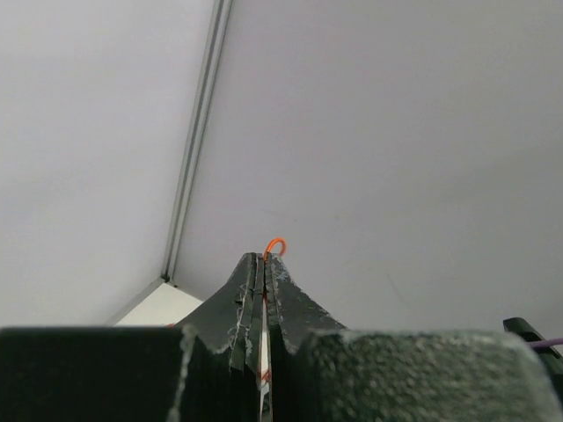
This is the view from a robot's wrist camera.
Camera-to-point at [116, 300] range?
84.2 cm.

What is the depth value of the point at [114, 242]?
74.4 cm.

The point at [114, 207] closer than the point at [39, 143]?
No.

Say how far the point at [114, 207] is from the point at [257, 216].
31.7 cm.

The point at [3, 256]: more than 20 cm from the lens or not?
Yes.

